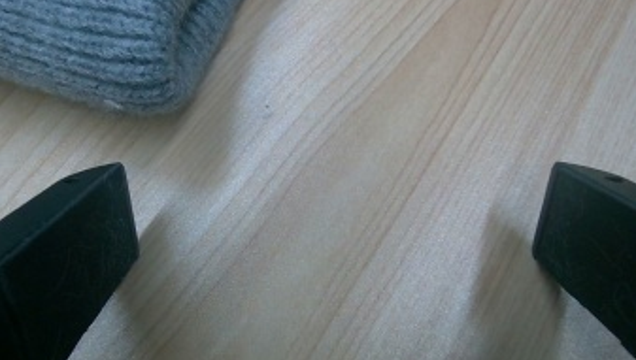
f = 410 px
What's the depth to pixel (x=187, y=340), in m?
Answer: 0.088 m.
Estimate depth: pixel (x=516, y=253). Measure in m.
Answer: 0.098 m.
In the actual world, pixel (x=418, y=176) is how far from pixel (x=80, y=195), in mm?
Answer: 75 mm.
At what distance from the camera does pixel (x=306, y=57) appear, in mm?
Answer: 119 mm.
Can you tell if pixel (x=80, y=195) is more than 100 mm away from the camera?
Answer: Nope.
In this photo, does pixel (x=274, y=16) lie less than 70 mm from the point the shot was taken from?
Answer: Nope.
